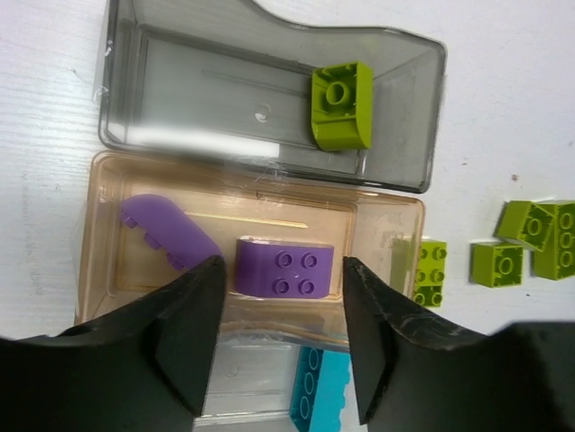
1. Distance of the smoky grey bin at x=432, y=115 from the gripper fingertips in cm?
Roughly 11.9 cm.
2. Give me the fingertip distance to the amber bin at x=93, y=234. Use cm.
Close to 7.6 cm.
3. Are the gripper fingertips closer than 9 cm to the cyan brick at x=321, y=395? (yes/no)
no
